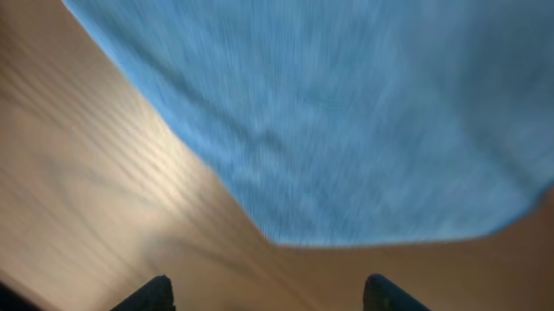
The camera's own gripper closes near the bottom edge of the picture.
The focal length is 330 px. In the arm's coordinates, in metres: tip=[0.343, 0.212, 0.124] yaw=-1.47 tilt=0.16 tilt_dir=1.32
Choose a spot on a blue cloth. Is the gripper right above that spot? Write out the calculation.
Blue cloth: pixel (382, 116)
Where the gripper would land: (295, 159)
Gap right in the picture ~ 0.051 m
Gap up in the picture ~ 0.031 m
Picture right, in the arm's axes = (cos(yaw), sin(yaw)) = (cos(-1.47), sin(-1.47)) = (0.101, -0.995)
Picture up, in the arm's axes = (-sin(yaw), cos(yaw)) = (0.995, 0.101)
Move = gap right * picture right + gap up * picture up = 0.051 * (0.101, -0.995) + 0.031 * (0.995, 0.101) = (0.036, -0.048) m
Target = tip + move = (0.343, 0.212) + (0.036, -0.048) = (0.379, 0.164) m
Distance to move = sqrt(0.036**2 + (-0.048)**2) = 0.060 m
Lined up (within 0.02 m)? 0.060 >= 0.02, so no
